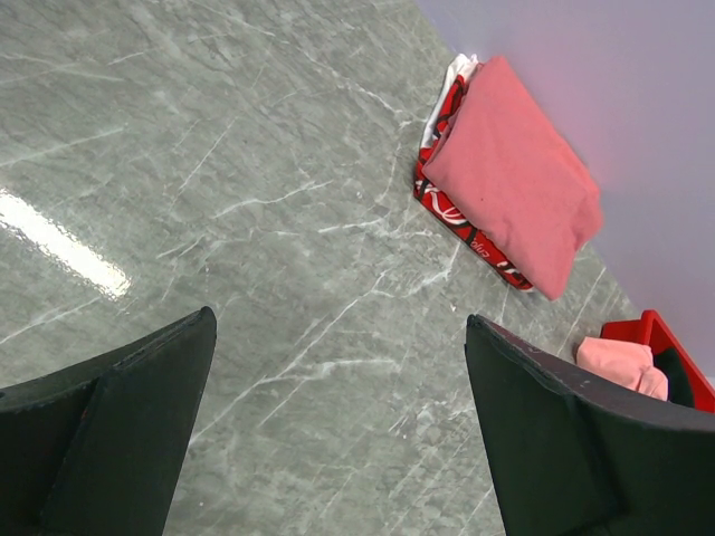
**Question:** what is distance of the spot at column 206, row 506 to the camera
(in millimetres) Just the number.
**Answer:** 335

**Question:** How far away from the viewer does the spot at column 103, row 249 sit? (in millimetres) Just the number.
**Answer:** 316

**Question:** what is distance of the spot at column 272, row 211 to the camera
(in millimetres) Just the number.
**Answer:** 399

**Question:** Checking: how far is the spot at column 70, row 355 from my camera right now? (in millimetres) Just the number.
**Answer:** 297

